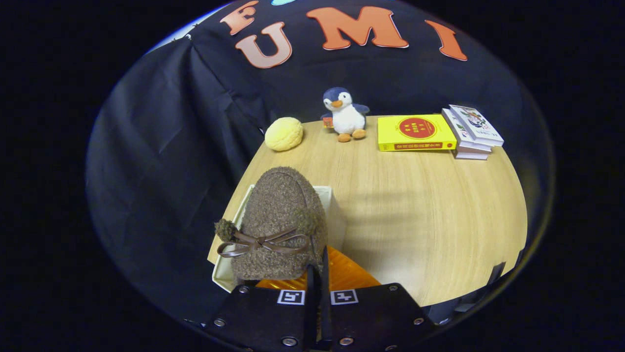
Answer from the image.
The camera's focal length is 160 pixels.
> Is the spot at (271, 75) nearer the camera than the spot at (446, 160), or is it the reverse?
The spot at (446, 160) sits closer.
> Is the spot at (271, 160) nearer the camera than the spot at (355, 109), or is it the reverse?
The spot at (355, 109) sits closer.
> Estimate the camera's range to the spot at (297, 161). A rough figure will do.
Somewhere near 63 cm.
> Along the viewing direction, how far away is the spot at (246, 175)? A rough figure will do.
I'd say 70 cm.
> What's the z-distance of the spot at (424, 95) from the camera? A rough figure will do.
The depth is 50 cm.
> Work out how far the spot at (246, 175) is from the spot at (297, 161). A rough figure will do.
They're about 26 cm apart.
